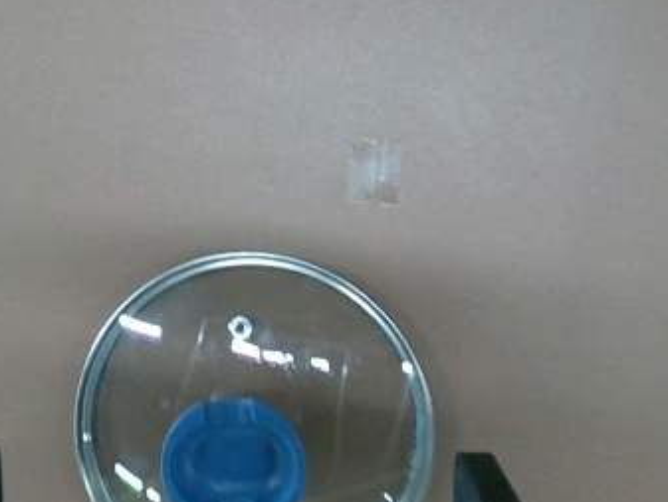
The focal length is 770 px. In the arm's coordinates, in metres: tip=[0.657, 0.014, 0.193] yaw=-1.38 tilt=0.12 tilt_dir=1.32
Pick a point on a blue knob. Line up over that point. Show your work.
Blue knob: at (236, 465)
Going straight down, the gripper lands at: (304, 289)
Offset right in the picture: about -0.026 m
Offset up in the picture: about -0.064 m
Picture right, in the arm's axes = (cos(yaw), sin(yaw)) = (cos(-1.38), sin(-1.38)) = (0.190, -0.982)
Picture up, in the arm's axes = (-sin(yaw), cos(yaw)) = (0.982, 0.190)
Move = offset right * picture right + offset up * picture up = -0.026 * (0.190, -0.982) + (-0.064) * (0.982, 0.190) = (-0.068, 0.013) m
Goal = tip + move = (0.657, 0.014) + (-0.068, 0.013) = (0.589, 0.027) m
Length of the move = sqrt((-0.068)^2 + 0.013^2) = 0.069 m
Lined up to begin with (within 0.02 m)? 0.069 >= 0.02, so no
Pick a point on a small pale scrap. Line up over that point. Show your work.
Small pale scrap: at (377, 157)
Going straight down, the gripper lands at: (304, 289)
Offset right in the picture: about 0.035 m
Offset up in the picture: about 0.062 m
Picture right, in the arm's axes = (cos(yaw), sin(yaw)) = (cos(-1.38), sin(-1.38)) = (0.190, -0.982)
Picture up, in the arm's axes = (-sin(yaw), cos(yaw)) = (0.982, 0.190)
Move = offset right * picture right + offset up * picture up = 0.035 * (0.190, -0.982) + 0.062 * (0.982, 0.190) = (0.068, -0.023) m
Goal = tip + move = (0.657, 0.014) + (0.068, -0.023) = (0.725, -0.009) m
Length of the move = sqrt(0.068^2 + (-0.023)^2) = 0.072 m
Lined up to begin with (within 0.02 m)? 0.072 >= 0.02, so no
